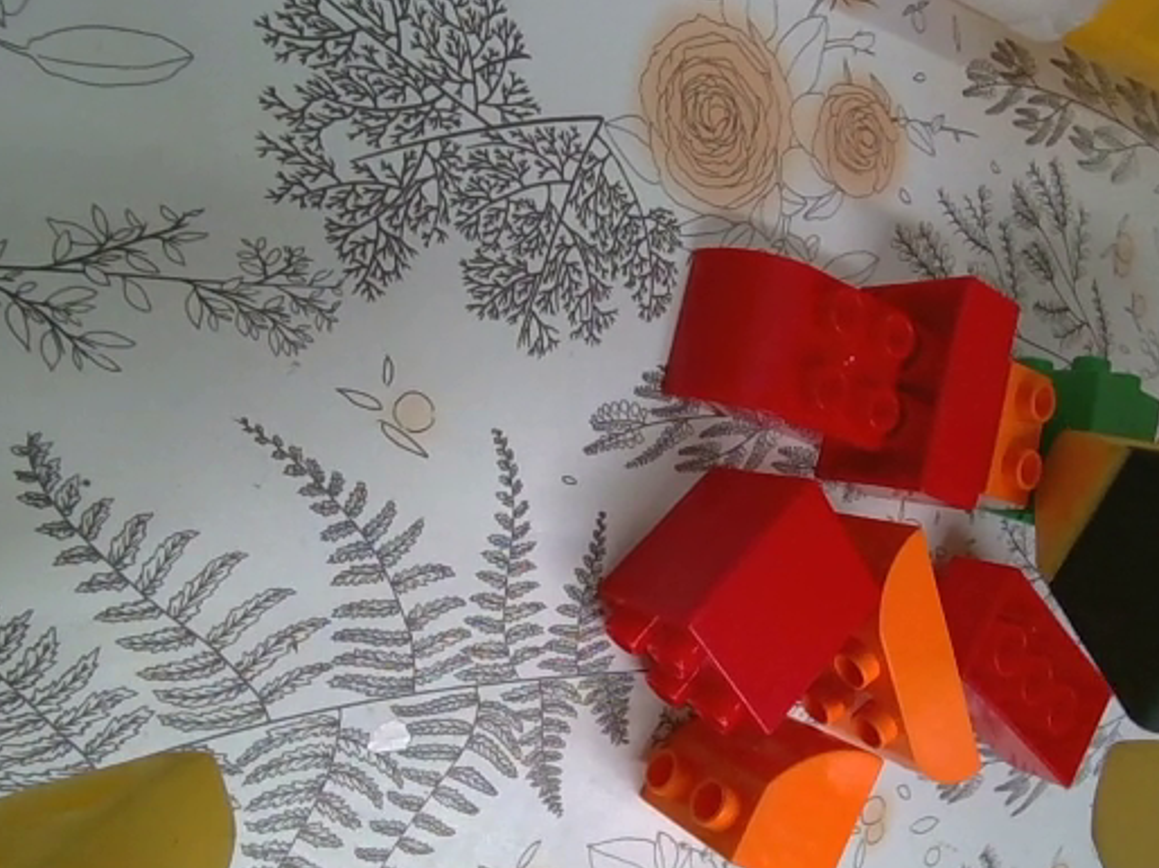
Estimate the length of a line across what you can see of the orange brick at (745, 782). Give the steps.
Real span ≈ 4.3 cm
Edge pixels: (657, 743), (853, 831)
Span in pixels = √((853 - 657)² + (831 - 743)²) = 215 px
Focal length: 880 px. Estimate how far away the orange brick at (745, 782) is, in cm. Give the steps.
Distance = focal length · real span / span in pixels = 880 · 4.3 / 215 = 17.6 cm
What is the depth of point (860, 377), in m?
0.19
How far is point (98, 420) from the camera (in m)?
0.13
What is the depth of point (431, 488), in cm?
15.7
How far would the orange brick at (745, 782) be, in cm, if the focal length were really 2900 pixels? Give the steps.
Distance = focal length · real span / span in pixels = 2900 · 4.3 / 215 = 58.0 cm
